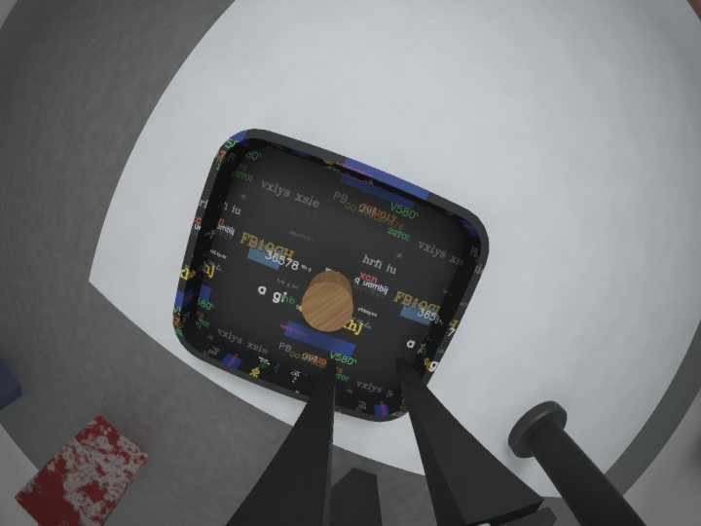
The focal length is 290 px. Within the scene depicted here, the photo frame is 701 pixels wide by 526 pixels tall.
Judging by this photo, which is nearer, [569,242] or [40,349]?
[569,242]

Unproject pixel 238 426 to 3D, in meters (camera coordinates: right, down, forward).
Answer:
(-0.490, 0.711, 1.041)

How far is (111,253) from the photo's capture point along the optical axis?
24.2 cm

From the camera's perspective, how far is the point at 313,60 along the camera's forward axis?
0.712 ft

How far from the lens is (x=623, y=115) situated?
222 millimetres

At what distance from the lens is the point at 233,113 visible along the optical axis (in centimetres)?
22.4

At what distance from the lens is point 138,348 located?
0.978m

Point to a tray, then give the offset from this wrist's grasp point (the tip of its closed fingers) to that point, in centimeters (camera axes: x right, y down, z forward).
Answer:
[305,235], offset (-4.7, -8.0, 8.8)

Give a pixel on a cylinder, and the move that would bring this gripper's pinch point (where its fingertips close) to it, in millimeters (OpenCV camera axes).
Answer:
(328, 302), offset (-25, -28, 52)

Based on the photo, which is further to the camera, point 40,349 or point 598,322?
point 40,349

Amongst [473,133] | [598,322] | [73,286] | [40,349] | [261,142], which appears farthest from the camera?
[40,349]

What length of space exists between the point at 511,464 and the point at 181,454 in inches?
60.75

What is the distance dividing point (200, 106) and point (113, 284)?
0.218 meters

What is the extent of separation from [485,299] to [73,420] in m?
2.427

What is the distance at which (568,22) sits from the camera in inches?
7.93

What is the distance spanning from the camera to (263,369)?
24.1 cm

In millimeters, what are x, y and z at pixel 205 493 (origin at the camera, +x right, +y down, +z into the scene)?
(-848, 1350, 1139)

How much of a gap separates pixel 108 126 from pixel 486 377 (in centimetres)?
149.3

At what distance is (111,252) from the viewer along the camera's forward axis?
9.51 inches
